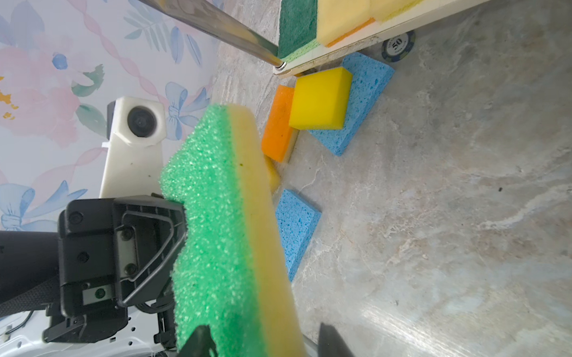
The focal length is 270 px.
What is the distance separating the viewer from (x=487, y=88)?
281 millimetres

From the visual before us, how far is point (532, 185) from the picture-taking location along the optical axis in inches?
9.76

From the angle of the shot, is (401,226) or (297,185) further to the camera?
(297,185)

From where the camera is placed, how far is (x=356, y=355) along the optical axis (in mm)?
335

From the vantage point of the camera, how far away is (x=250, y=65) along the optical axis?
59.6cm

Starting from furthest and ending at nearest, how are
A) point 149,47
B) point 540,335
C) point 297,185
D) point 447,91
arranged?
1. point 149,47
2. point 297,185
3. point 447,91
4. point 540,335

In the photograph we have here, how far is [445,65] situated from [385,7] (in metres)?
0.093

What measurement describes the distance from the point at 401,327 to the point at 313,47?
327 mm

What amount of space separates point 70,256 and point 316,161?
0.328 m

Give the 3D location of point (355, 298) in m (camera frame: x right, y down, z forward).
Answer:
(0.085, 0.142, 0.346)

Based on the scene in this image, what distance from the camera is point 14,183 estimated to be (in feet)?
1.633

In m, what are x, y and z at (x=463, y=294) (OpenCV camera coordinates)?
(0.167, 0.105, 0.270)

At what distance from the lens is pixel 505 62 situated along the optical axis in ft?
0.898

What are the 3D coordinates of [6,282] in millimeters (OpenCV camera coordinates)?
(-206, 71, 180)

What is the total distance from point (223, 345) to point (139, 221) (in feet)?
0.342

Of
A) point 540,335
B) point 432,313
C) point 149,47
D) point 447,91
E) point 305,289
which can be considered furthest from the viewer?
point 149,47

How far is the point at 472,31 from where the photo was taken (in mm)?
297

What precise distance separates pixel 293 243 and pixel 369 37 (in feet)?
0.891

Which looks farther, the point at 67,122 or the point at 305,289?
the point at 67,122

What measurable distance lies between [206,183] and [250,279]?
0.149 ft

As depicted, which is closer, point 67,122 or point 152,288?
point 152,288

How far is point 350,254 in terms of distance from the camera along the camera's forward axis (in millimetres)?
359

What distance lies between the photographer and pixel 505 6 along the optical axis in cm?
28.0
